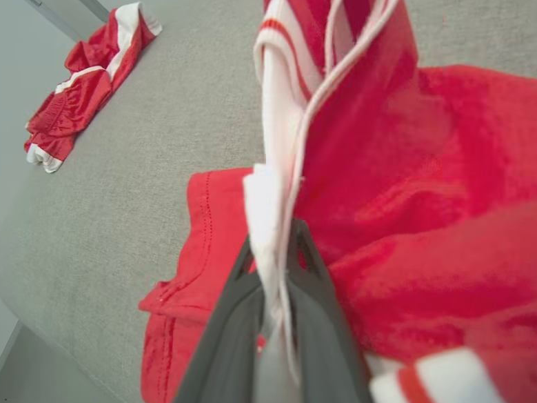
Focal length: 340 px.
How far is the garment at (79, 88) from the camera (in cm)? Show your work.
True size ≈ 26.6 cm
Endpoints: (27, 158), (141, 6)
Apparent size = sqrt((141 - 27)^2 + (158 - 6)^2) = 190 px
Depth = focal length * true size / apparent size = 340 * 26.6 / 190 = 47.6 cm
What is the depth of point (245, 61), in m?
0.290
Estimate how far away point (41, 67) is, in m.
0.917
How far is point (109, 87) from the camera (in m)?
0.433
